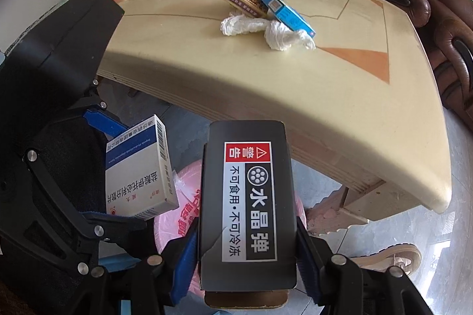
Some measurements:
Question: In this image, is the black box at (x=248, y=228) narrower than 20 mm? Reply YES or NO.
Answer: NO

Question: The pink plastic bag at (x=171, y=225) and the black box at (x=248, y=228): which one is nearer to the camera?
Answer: the black box

